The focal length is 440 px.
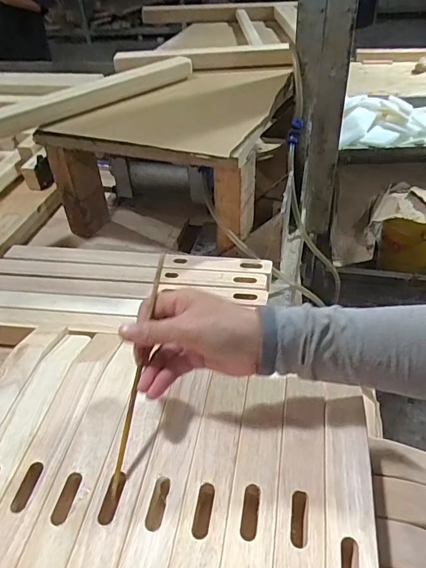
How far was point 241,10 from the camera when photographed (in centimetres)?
129.6

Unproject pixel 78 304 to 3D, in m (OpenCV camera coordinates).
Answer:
(-0.193, 0.029, 0.629)

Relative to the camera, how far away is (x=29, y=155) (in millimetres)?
933

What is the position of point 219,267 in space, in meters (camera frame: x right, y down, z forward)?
(0.010, -0.025, 0.665)

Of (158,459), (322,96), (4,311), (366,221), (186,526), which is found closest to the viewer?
(186,526)

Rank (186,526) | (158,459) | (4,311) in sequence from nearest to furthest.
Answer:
1. (186,526)
2. (158,459)
3. (4,311)

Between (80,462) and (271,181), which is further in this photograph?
(271,181)

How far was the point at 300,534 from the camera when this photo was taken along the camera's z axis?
0.304 metres

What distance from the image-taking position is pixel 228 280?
0.643 metres

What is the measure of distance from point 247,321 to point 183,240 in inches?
19.22

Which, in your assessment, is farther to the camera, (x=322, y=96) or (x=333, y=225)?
(x=333, y=225)

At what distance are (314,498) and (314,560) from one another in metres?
0.041

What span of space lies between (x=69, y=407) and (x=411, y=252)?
157.8 centimetres

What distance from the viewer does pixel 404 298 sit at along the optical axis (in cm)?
177.2

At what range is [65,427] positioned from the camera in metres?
0.374

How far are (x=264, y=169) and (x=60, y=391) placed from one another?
623 millimetres

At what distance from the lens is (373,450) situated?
0.384 metres

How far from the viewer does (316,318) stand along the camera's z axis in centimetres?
33.1

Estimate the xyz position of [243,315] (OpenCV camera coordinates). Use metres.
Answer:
(0.023, 0.024, 0.334)

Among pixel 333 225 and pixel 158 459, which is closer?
pixel 158 459

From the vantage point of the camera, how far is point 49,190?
90.9 cm

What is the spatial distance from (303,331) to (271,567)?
0.159 metres

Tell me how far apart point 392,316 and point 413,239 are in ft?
4.662
